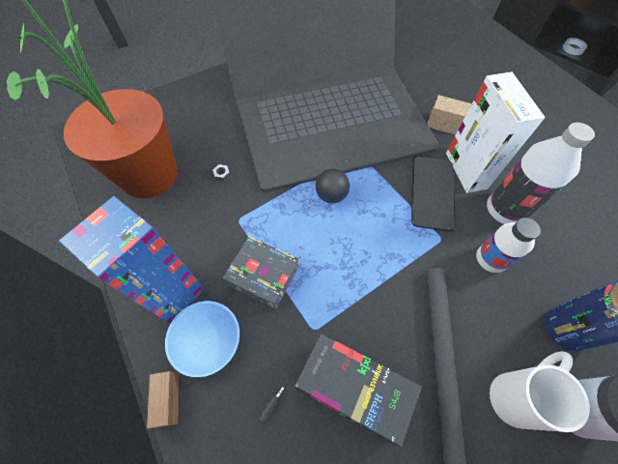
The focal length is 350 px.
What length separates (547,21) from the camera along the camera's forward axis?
1863 mm

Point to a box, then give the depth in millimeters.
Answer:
[448, 114], 629 millimeters

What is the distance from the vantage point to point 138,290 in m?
0.39

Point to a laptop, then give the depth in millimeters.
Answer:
[319,87], 705 millimeters

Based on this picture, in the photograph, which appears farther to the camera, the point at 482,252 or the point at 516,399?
the point at 482,252

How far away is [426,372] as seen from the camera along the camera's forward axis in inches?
18.35

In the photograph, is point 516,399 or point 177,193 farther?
point 177,193

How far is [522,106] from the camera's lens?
464 millimetres

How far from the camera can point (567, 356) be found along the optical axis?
0.41 m

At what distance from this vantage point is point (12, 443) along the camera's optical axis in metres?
0.55

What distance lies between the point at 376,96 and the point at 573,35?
184.8 cm

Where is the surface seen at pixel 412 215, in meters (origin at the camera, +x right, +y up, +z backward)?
(0.171, 0.028, -0.571)

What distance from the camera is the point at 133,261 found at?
13.90 inches

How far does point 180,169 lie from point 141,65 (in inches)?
57.37

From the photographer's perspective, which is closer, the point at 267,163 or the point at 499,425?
the point at 499,425

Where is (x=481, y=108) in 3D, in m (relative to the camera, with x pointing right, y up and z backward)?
(0.259, 0.185, -0.518)

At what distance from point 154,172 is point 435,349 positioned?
1.604 feet

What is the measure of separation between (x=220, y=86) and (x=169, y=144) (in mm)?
239

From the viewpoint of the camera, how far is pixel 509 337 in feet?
1.60
